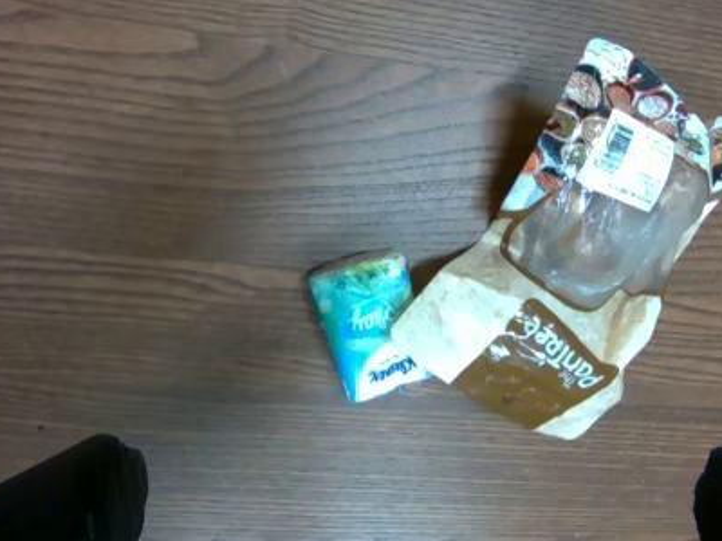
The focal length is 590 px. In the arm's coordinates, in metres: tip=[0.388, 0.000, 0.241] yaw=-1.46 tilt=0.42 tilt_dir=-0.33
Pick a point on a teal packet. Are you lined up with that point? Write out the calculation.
Teal packet: at (363, 291)
Going straight down, the gripper lands at: (336, 299)
Offset right in the picture ≈ 0.014 m
Offset up in the picture ≈ 0.005 m
Picture right, in the arm's axes = (cos(yaw), sin(yaw)) = (cos(-1.46), sin(-1.46)) = (0.111, -0.994)
Picture up, in the arm's axes = (-sin(yaw), cos(yaw)) = (0.994, 0.111)
Move = offset right × picture right + offset up × picture up = 0.014 × (0.111, -0.994) + 0.005 × (0.994, 0.111) = (0.007, -0.013) m
New position = tip + move = (0.388, 0.000) + (0.007, -0.013) = (0.395, -0.013) m
Length of the move = √(0.007² + (-0.013)²) = 0.015 m
Lined up (within 0.02 m)? 0.015 < 0.02, so yes
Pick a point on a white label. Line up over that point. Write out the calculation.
White label: at (623, 172)
Going straight down, the gripper lands at: (336, 299)
Offset right in the picture ≈ 0.141 m
Offset up in the picture ≈ 0.067 m
Picture right, in the arm's axes = (cos(yaw), sin(yaw)) = (cos(-1.46), sin(-1.46)) = (0.111, -0.994)
Picture up, in the arm's axes = (-sin(yaw), cos(yaw)) = (0.994, 0.111)
Move = offset right × picture right + offset up × picture up = 0.141 × (0.111, -0.994) + 0.067 × (0.994, 0.111) = (0.082, -0.133) m
New position = tip + move = (0.388, 0.000) + (0.082, -0.133) = (0.470, -0.133) m
Length of the move = √(0.082² + (-0.133)²) = 0.156 m
Lined up before moving (within 0.02 m)? 0.156 ≥ 0.02, so no
